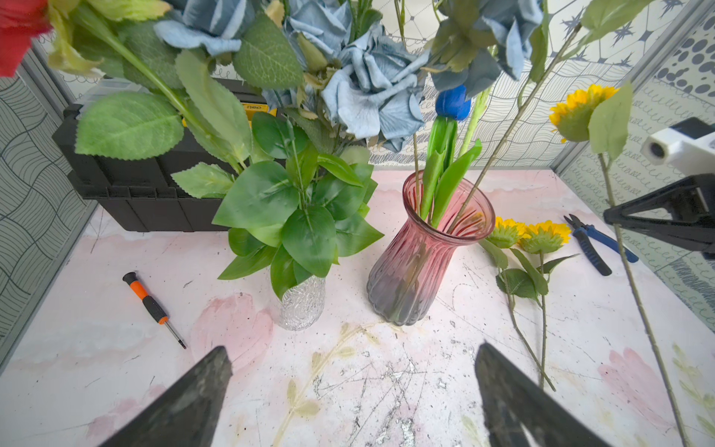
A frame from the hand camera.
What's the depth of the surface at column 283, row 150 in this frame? 20.1 cm
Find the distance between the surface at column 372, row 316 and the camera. 39.6 cm
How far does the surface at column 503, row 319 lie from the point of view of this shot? 42.7 cm
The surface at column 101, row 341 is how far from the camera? 32.4 cm
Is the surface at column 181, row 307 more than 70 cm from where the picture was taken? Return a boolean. false
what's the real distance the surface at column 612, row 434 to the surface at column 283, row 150 54.4 cm
